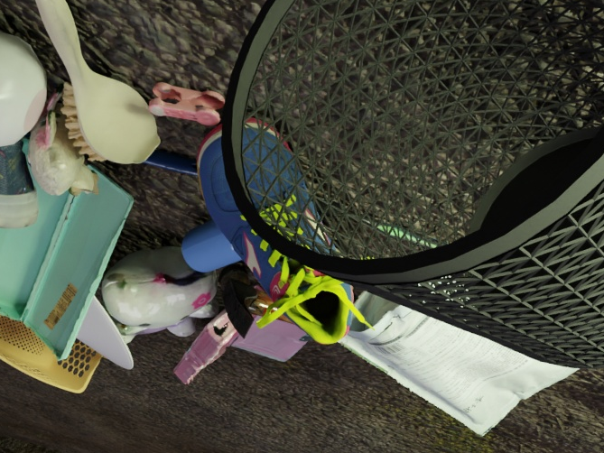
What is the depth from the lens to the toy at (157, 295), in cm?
95.9
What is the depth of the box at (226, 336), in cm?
105.2
